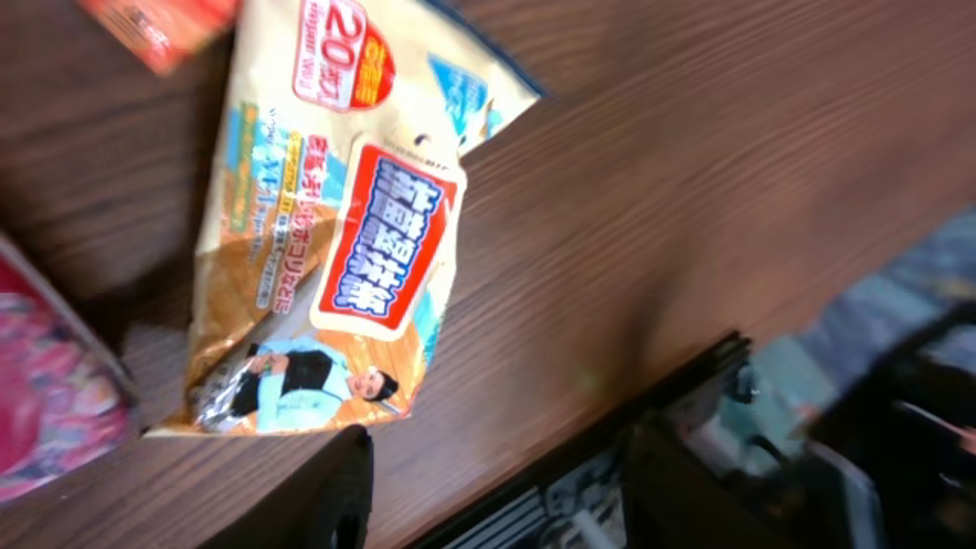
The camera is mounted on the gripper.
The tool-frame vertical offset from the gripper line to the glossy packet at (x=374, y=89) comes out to 2 inches up.
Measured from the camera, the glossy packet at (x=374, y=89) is 8 inches away.
